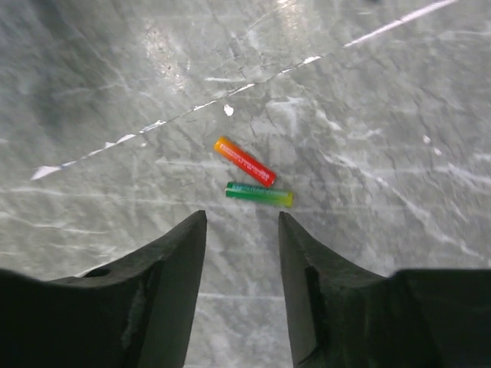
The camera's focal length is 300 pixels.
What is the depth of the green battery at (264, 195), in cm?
19.4
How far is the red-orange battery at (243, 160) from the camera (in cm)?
18.7
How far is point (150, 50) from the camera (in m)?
0.180
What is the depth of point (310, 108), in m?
0.182
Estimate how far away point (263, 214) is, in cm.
20.7
